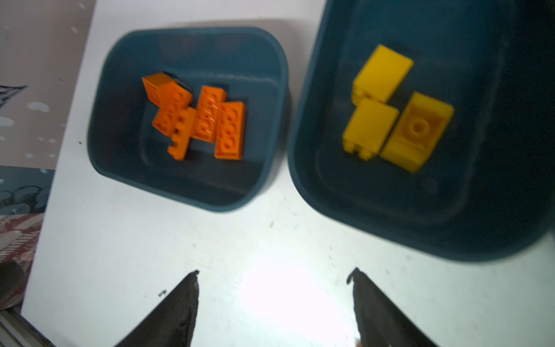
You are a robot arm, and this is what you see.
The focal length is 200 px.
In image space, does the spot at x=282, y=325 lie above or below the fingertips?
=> The spot at x=282, y=325 appears below the fingertips in the image.
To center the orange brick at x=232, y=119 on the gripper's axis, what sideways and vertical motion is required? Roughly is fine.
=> For the TCP to aim directly at the orange brick at x=232, y=119, the required in-plane correction is 0.05 m to the left and 0.03 m up.
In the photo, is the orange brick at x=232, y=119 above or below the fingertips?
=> The orange brick at x=232, y=119 appears above the fingertips in the photo.
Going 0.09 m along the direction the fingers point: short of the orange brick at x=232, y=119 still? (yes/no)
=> Yes.
